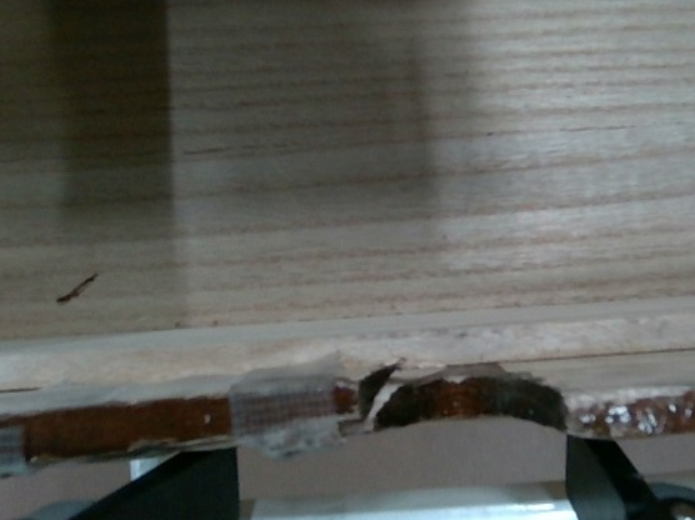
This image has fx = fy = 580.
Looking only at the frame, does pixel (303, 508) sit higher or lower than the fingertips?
lower
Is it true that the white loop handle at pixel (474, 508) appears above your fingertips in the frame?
no
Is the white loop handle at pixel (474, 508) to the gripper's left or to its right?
right
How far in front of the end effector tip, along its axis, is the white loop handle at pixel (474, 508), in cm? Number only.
2.5
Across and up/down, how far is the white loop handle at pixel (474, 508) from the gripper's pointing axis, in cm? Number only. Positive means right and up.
[2.4, -3.7]
